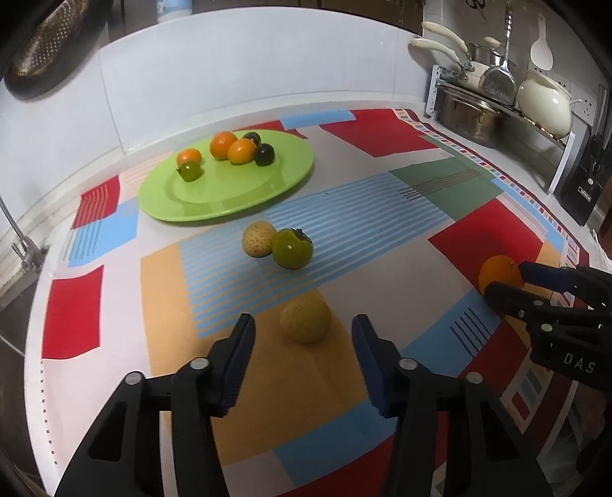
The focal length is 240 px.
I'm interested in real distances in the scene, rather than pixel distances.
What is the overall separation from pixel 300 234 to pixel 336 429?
12.4cm

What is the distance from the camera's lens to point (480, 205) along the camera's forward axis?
0.752ft

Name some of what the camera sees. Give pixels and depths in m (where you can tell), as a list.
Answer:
- tan fruit (258, 239): 0.165 m
- cream kettle (545, 103)
- pale yellow round fruit (306, 319): 0.124 m
- green fruit (293, 249): 0.155 m
- steel pot (471, 115): 0.370 m
- green plate (230, 195): 0.228 m

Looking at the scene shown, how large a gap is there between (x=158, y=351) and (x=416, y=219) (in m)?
0.244

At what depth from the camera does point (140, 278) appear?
16.6 cm

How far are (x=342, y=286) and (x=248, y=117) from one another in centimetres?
33.8

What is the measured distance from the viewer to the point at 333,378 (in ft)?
0.392

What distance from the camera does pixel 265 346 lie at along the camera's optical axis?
0.436ft

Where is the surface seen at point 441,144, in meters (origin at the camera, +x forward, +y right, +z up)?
(0.358, 0.268, 0.222)

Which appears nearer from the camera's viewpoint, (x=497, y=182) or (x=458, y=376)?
(x=458, y=376)

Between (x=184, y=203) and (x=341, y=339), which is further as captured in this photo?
(x=184, y=203)

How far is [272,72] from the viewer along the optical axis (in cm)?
30.8

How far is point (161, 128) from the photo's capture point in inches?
11.27

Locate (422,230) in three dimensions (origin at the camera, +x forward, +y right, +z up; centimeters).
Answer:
(19.7, 11.0, 2.7)

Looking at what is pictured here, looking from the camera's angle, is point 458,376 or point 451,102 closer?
point 458,376

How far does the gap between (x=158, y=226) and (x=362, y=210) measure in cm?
20.7

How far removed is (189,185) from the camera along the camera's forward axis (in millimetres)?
248

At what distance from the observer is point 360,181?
0.250m
